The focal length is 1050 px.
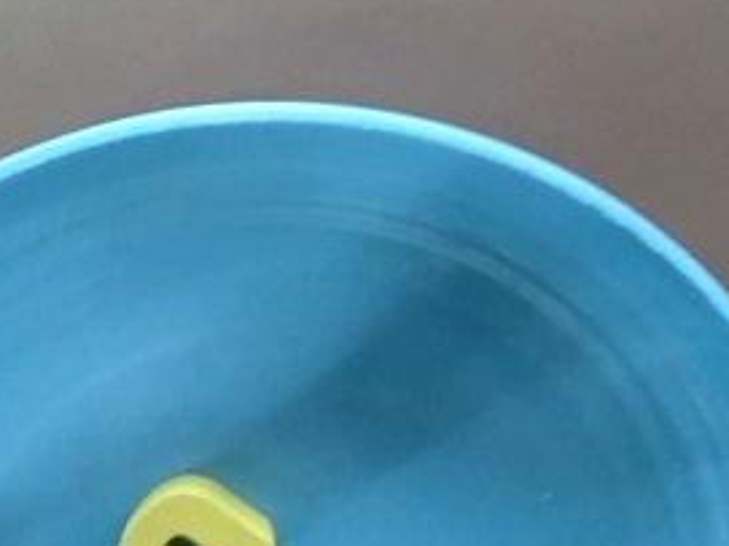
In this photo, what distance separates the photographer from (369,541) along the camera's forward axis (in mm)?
191

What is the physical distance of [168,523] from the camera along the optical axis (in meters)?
0.178

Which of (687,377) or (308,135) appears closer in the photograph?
(308,135)

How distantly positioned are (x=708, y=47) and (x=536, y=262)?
0.167ft

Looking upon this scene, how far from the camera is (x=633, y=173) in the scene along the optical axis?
187mm

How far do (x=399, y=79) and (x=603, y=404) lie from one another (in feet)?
0.220

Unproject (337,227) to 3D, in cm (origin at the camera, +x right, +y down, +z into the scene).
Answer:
(-0.5, -0.8, 17.2)

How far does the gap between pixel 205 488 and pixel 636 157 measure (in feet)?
0.313

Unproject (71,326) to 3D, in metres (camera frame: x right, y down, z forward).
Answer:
(-0.049, 0.009, 0.174)

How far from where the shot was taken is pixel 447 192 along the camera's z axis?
16.5 cm

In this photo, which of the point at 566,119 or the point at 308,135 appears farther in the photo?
the point at 566,119

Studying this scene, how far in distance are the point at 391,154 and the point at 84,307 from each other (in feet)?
0.191

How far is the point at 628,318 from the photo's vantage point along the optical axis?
17.5 cm

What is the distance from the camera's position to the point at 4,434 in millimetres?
178

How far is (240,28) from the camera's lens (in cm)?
17.4

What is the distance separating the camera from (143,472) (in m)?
0.184

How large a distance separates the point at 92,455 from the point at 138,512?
0.043 ft

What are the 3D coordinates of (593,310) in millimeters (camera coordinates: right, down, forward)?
(38, 6, 176)

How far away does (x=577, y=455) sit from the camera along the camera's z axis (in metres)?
0.188
